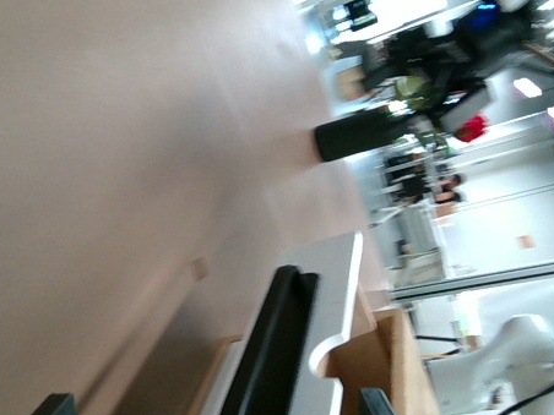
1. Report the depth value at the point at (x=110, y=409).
~35.9 cm
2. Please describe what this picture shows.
The picture shows a tilted, somewhat blurry view of an indoor space with a pale floor, a white panel bearing a black elongated part, an open cardboard box, and a dark planter-like container with greenery and red flowers in the background.
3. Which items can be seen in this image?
An open cardboard box, a white panel with a black elongated part, a dark container near green foliage and red flowers, people in the background, and ceiling lights are visible.
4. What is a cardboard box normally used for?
A cardboard box is normally used for storing or transporting goods.
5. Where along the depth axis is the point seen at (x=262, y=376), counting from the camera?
~26.4 cm
